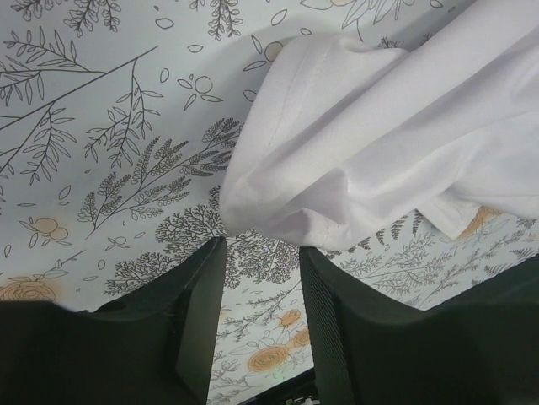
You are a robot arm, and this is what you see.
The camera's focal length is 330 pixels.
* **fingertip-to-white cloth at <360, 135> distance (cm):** 6.6
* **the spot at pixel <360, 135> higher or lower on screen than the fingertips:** higher
